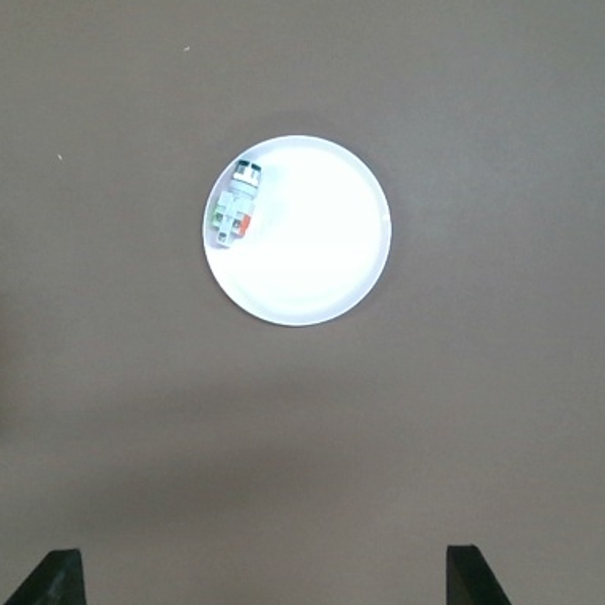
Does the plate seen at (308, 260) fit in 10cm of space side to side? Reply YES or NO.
NO
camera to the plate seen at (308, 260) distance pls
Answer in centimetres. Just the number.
62.3
